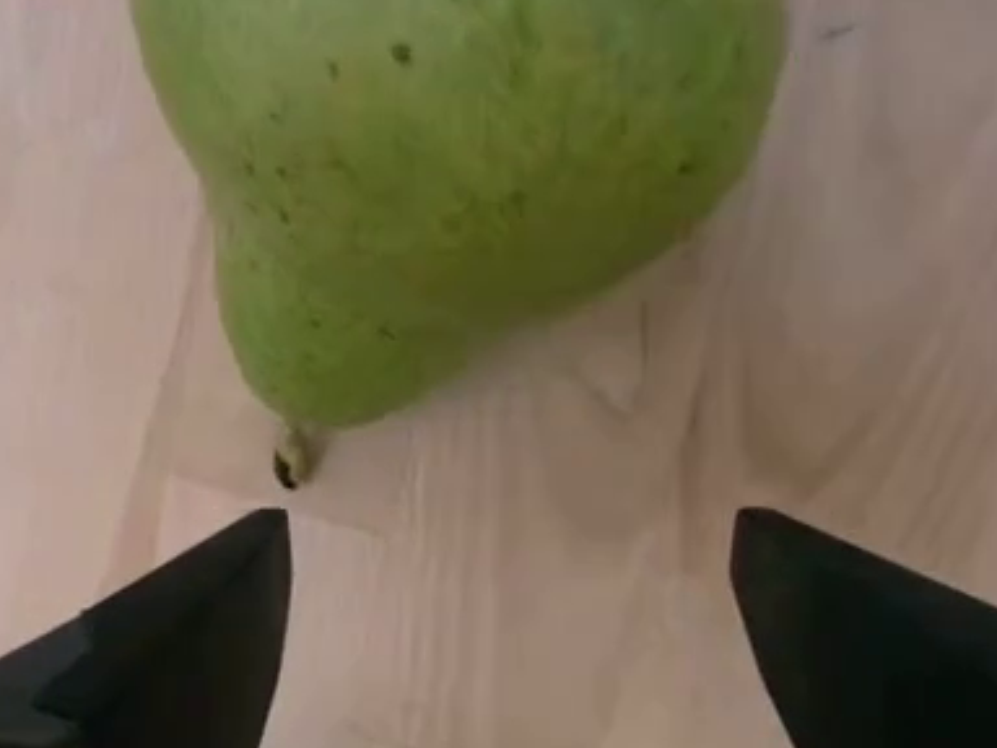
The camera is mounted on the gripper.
Operator: In the left-right direction, how far is the pear at (453, 149) from the fingers, in centimeters? Tell me briefly.
Robot: 0.8 cm left.
